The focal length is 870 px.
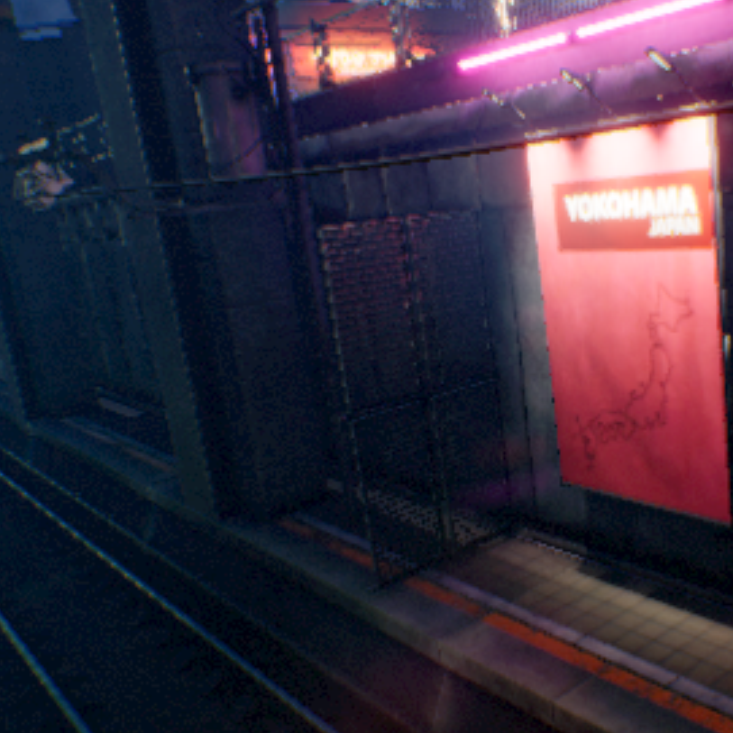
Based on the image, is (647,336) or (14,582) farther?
(14,582)

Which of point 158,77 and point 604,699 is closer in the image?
point 604,699

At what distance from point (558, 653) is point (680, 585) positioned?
1.97 meters

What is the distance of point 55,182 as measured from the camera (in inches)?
457

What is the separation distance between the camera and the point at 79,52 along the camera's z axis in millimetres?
31373

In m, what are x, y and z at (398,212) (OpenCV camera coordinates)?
(0.62, -2.41, 13.87)

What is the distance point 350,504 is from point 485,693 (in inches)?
204

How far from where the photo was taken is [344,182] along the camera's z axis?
1506 centimetres

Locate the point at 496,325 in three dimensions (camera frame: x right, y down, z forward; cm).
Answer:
(196, -58, 1249)

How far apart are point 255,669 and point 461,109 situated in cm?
812

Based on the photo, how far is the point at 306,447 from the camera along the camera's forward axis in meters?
15.8

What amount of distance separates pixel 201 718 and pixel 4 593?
23.9ft

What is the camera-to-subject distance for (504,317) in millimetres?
12281

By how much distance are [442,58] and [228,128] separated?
10.5 feet

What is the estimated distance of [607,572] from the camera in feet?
36.5

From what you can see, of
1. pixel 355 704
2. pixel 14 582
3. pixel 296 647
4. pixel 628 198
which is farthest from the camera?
pixel 14 582

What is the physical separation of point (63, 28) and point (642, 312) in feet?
90.4

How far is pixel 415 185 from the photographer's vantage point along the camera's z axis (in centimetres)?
1335

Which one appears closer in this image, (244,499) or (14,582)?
(244,499)

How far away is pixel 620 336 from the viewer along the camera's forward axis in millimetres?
9508

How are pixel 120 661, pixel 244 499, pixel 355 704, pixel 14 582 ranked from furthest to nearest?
pixel 14 582
pixel 244 499
pixel 120 661
pixel 355 704

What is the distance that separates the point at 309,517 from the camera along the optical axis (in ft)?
50.0

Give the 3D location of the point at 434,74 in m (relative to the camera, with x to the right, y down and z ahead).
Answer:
(1.10, -4.30, 12.96)
